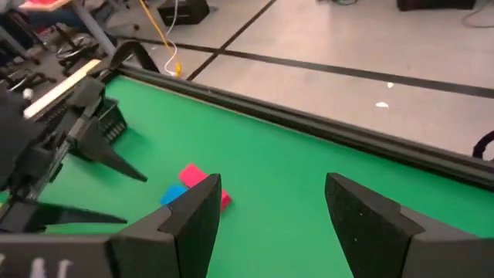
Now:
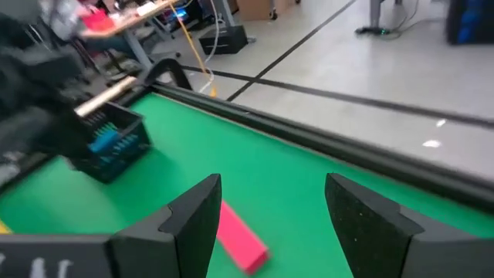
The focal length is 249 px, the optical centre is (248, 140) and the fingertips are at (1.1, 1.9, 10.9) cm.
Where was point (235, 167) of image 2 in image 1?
[207, 143]
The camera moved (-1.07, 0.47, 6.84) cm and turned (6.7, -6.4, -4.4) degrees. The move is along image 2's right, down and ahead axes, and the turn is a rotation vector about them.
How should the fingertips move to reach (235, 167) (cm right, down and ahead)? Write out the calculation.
In image 1: (207, 143)
Lens distortion: small
Without the rotation = (207, 143) rotated by (-6.7, 6.4, 4.4) degrees = (234, 170)
Disparity in y = 170 − 167 = 3 px, too small to triangulate
Depth ≈ 31.2 cm
Right of the camera = (x − centre x) × depth / focal length = (235 − 248) × 31.2 / 249 = -1.6 cm
Down from the camera = (y − centre y) × depth / focal length = (167 − 140) × 31.2 / 249 = 3.4 cm
Offset = (right, down, depth) − fingertips = (-1.6, 3.4, 31.2) − (1.1, 1.9, 10.9) = (-2.7, 1.5, 20.3) cm
Would the fingertips close on that exact spot? no
